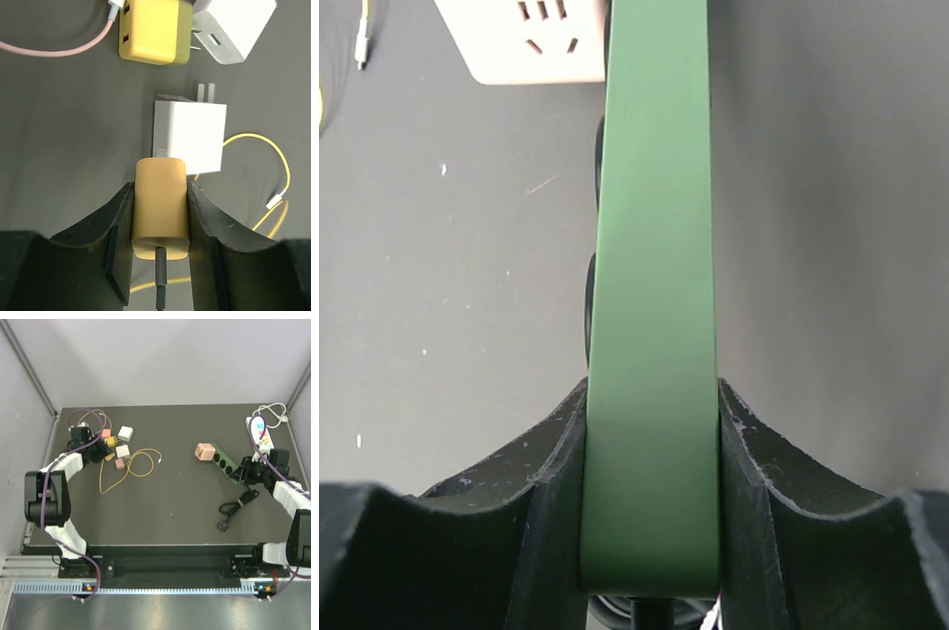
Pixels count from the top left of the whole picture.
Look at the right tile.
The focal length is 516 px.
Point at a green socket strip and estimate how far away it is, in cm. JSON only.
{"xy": [651, 262], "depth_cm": 12.0}
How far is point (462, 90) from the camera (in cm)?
28.6
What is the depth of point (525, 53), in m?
0.199
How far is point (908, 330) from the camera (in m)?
0.187
